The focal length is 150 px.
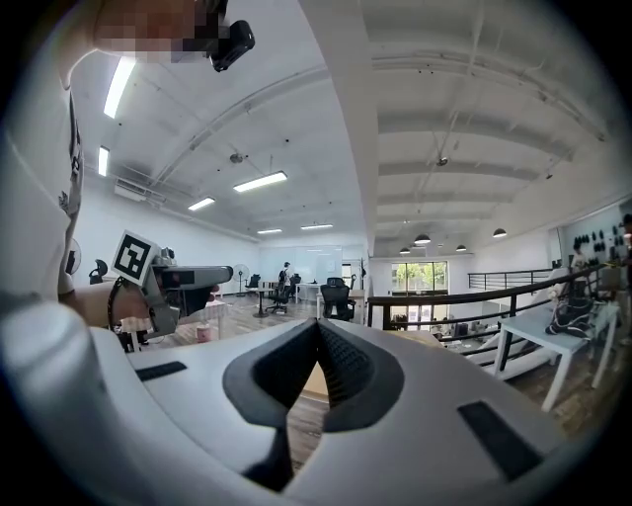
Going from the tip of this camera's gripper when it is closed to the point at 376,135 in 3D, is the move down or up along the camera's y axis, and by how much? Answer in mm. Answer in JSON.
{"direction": "up", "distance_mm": 847}

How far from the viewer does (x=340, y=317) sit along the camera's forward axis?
8.141 ft

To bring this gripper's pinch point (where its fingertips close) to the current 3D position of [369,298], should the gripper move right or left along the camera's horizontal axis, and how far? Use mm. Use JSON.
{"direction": "right", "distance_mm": 479}

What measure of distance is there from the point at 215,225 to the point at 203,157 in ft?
10.365

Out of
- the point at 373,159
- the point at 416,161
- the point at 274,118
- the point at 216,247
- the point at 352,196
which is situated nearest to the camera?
the point at 373,159

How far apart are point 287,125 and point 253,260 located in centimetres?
608.2

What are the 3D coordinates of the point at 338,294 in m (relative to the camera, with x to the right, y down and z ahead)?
(0.333, 0.819, 2.551)

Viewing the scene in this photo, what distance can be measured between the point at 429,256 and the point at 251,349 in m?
7.858

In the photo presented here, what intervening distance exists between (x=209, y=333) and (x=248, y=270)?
4891 mm

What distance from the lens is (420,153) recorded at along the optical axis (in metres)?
2.698

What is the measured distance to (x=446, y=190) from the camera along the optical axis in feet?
12.068

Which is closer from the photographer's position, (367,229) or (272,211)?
(367,229)

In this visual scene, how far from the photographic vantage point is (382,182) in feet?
12.778

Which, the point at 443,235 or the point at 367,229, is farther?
the point at 443,235

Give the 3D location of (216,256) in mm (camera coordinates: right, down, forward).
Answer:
(-4154, 362, 5353)

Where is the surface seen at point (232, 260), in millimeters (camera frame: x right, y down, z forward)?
(-3781, 562, 5963)

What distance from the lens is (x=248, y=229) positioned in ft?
21.771

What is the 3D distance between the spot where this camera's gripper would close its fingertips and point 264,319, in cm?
414.7

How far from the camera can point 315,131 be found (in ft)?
7.985

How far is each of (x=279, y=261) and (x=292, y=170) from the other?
4.302 m

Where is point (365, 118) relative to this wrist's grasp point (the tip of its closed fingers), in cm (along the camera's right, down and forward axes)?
(30.2, -87.5, 64.3)

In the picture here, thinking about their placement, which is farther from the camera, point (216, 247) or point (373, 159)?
point (216, 247)

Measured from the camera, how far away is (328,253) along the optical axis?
639.7 cm

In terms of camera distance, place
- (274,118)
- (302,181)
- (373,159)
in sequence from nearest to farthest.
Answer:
(373,159)
(274,118)
(302,181)

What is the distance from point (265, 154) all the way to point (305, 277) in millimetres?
4827

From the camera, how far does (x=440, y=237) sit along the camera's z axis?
19.657 ft

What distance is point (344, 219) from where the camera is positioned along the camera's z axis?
19.769ft
